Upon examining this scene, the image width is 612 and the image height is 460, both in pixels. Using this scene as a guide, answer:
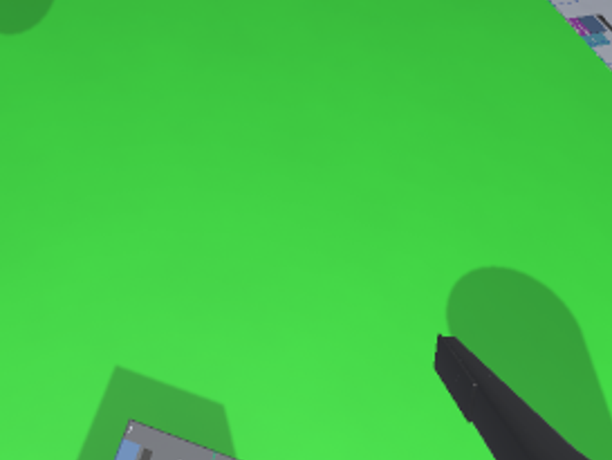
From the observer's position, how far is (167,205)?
0.34m

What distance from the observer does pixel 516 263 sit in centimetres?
38.7

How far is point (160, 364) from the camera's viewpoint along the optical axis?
11.78 inches

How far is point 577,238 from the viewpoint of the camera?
0.41 metres
